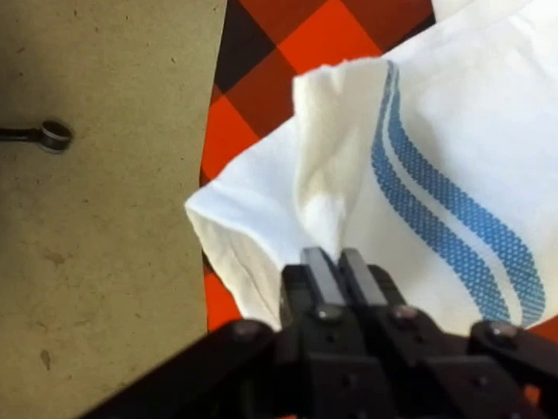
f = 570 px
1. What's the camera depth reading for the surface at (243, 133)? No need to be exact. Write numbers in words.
fourteen inches
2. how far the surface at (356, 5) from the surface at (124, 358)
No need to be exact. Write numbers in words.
forty-five inches
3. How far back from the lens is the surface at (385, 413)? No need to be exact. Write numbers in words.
four inches
